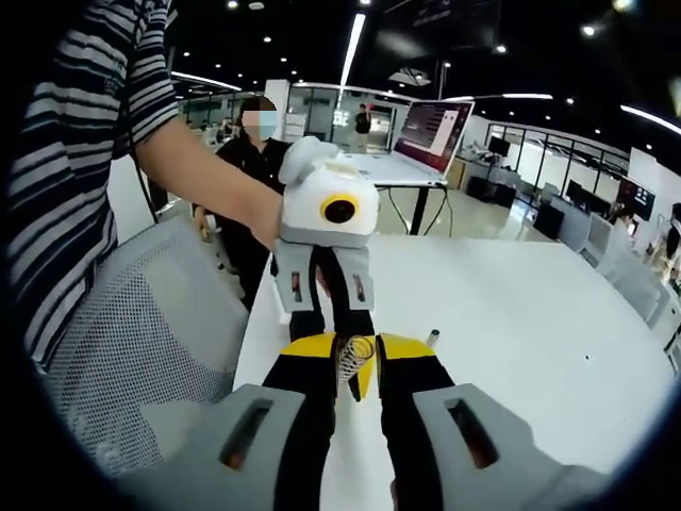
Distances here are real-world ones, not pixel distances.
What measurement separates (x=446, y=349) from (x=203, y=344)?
0.33 metres

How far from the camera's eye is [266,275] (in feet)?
1.34

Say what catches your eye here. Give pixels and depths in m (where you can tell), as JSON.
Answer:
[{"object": "metal pin", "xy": [430, 338]}, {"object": "white table", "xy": [510, 320], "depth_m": 0.357}, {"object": "coiled spring", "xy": [355, 351], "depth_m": 0.149}]

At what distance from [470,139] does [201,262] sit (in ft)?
20.11

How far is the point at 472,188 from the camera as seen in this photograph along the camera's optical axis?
428.4cm

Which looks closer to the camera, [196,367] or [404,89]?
[196,367]

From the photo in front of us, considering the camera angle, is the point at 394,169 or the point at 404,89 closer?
the point at 394,169

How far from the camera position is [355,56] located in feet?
11.86

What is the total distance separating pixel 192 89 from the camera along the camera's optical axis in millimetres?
3358

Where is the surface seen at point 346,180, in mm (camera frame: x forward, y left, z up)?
(162, 2, 47)

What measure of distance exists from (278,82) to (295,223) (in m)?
5.81

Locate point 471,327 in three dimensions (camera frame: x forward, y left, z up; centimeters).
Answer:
(34.0, -21.7, -14.7)

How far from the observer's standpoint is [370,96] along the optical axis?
463.3cm

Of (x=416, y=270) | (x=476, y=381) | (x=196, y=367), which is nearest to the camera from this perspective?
(x=196, y=367)

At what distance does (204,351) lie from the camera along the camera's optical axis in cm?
20.4

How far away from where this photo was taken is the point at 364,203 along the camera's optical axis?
169 mm

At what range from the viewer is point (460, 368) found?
0.855 ft

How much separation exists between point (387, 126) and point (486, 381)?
5.55 meters
